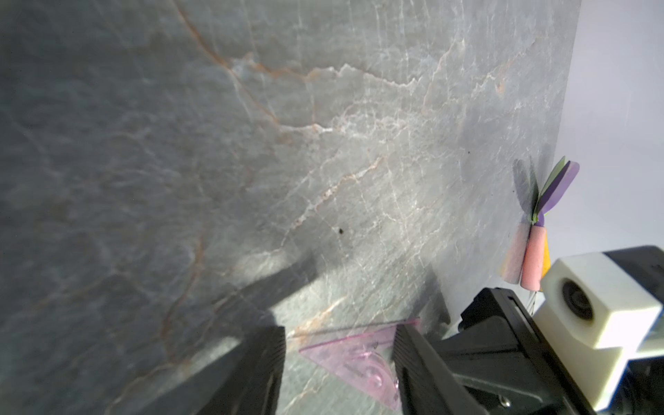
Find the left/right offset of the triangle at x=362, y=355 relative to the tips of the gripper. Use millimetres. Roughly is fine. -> 17 to the right
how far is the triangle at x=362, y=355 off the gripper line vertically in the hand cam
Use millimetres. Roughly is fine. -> 51 down
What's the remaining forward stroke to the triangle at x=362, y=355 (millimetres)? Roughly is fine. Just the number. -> 24
